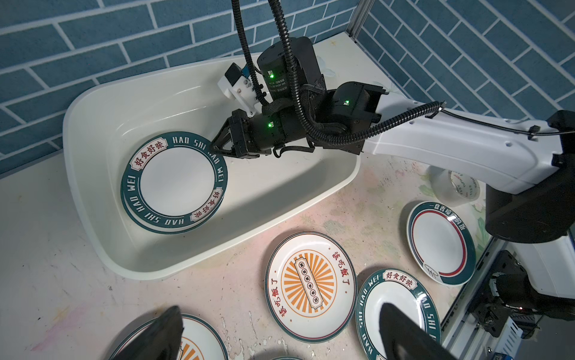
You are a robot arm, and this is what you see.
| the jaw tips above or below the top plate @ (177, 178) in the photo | Below. |
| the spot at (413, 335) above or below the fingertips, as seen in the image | Below. |
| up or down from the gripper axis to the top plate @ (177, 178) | Down. |
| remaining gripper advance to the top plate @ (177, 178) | 31.1 centimeters. |
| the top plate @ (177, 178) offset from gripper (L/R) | Left 19.6 centimeters. |
